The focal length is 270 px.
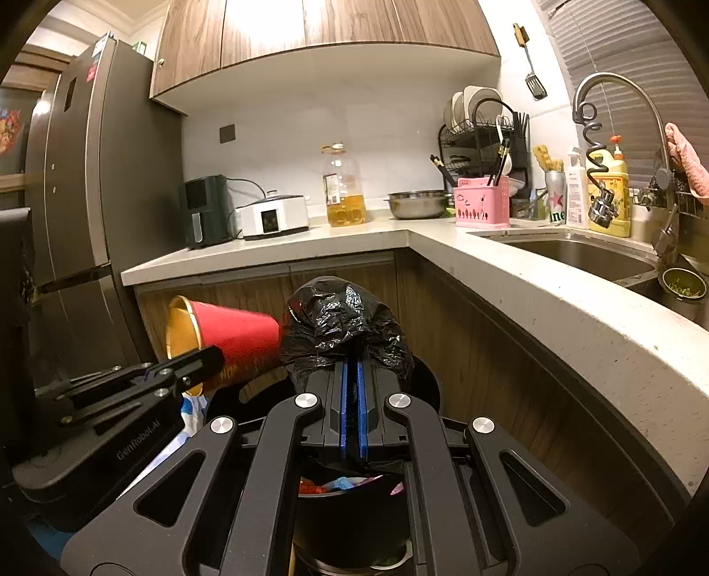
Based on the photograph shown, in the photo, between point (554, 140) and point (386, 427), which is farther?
point (554, 140)

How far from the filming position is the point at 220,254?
27.83 inches

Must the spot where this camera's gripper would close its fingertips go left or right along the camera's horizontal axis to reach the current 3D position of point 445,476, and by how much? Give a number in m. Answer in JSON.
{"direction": "right", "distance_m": 0.021}

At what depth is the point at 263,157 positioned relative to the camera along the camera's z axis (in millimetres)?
1149

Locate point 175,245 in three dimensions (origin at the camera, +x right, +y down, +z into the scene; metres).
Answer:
(-0.833, -0.174, 1.074)

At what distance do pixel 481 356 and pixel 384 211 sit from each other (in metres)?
0.96

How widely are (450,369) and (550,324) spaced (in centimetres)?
39.4

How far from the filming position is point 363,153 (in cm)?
116.9

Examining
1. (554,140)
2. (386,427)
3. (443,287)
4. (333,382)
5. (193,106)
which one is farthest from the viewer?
(193,106)

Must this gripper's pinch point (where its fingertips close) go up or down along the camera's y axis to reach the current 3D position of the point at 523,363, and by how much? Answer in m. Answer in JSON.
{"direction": "down", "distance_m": 0.059}

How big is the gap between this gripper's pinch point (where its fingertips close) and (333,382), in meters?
0.04

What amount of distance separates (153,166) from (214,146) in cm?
34.9

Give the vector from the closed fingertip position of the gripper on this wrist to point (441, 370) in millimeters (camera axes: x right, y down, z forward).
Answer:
(218, 180, 479)

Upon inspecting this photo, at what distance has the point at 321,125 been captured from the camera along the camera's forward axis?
3.685ft

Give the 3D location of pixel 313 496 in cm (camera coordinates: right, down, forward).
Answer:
(-2.3, 13.2, 12.6)

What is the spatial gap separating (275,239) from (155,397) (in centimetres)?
81.3

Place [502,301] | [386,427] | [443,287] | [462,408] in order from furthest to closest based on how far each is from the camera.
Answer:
[443,287] → [462,408] → [502,301] → [386,427]

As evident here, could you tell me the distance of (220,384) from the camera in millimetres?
154

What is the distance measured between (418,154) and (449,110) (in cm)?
30.2

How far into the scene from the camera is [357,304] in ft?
0.39

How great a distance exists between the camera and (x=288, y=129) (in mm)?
1120

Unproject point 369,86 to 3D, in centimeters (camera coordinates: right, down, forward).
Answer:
(9.1, -95.8, 106.9)

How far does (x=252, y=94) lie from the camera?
1042mm

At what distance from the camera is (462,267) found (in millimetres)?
362

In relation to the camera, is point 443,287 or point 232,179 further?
point 232,179

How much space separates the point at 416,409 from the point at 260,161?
4.342 feet
